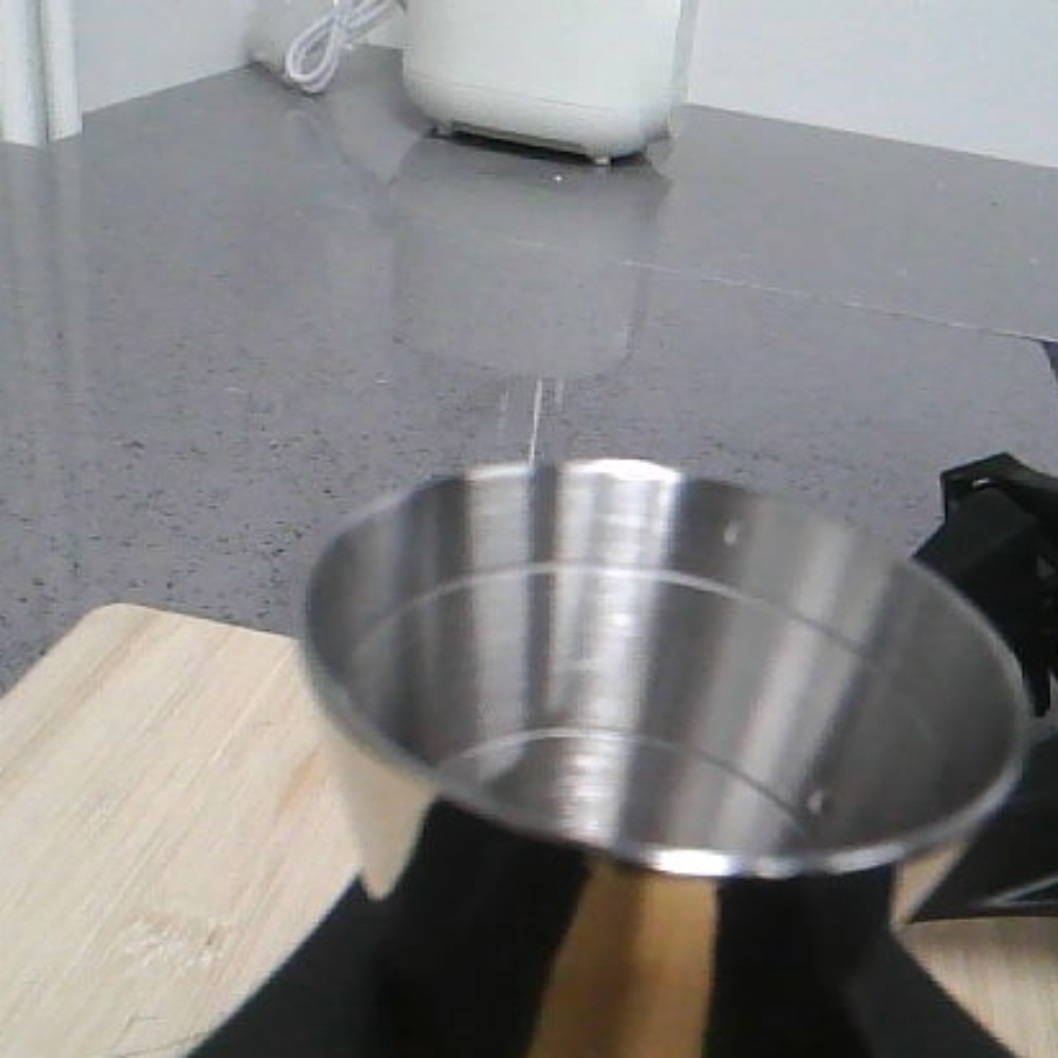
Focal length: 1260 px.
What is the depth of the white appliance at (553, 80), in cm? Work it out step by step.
True size ~ 20.3 cm
Edge pixels: (407, 80), (684, 80)
Size in the image = 684 - 407 = 277 px
Distance from the camera = focal length * true size / size in the image = 1260 * 20.3 / 277 = 92.3 cm
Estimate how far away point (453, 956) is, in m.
0.077
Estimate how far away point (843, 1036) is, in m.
0.088
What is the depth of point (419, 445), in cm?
48.5
